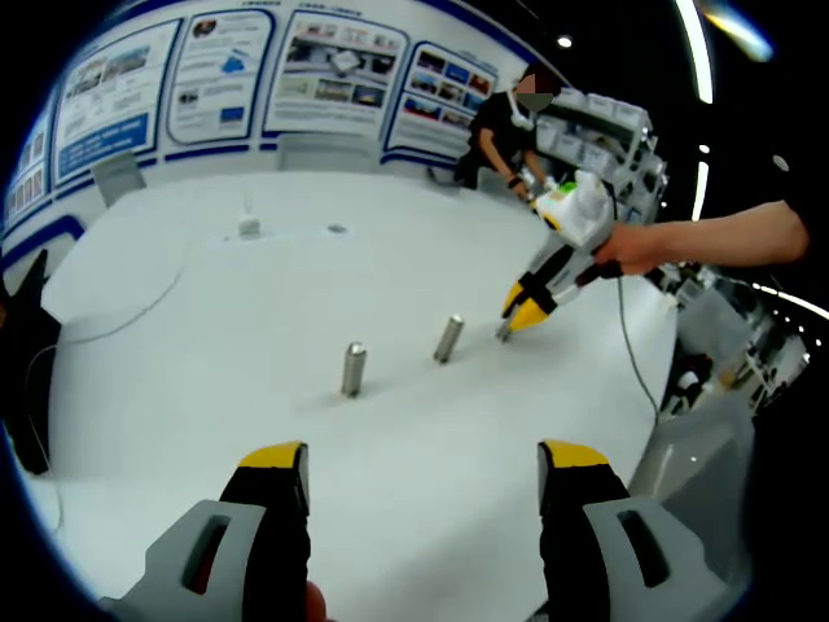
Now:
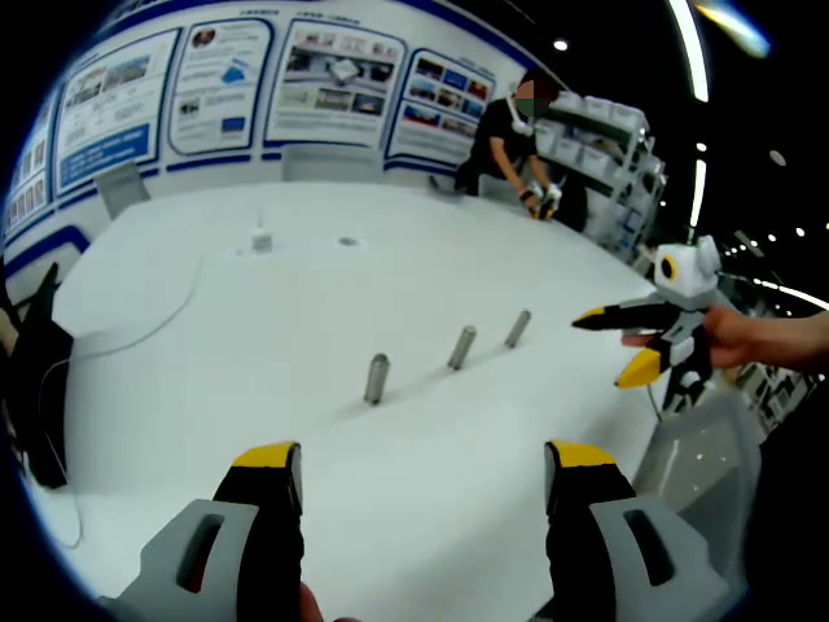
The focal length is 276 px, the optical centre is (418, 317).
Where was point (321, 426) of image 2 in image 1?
[296, 418]
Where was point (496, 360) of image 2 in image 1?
[485, 354]
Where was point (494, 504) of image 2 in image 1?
[475, 507]
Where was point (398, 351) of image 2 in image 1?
[378, 340]
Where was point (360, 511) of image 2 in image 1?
[331, 508]
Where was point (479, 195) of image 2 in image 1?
[477, 188]
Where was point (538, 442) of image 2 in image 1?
[526, 442]
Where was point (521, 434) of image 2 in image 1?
[508, 433]
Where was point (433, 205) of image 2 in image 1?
[426, 196]
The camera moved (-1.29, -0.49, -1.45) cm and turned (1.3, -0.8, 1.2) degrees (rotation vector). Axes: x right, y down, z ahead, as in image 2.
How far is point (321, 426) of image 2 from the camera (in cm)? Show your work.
In image 1: (296, 418)
Lens distortion: too large to triangulate
Depth ≈ 21.4 cm
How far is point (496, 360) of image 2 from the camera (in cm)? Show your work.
In image 1: (485, 354)
Lens distortion: small
Without the rotation = (485, 354) rotated by (-1.3, 0.8, -1.2) degrees = (490, 359)
Parallax in x = 490 - 496 = -6 px, too small to triangulate
Depth ≈ 34.0 cm
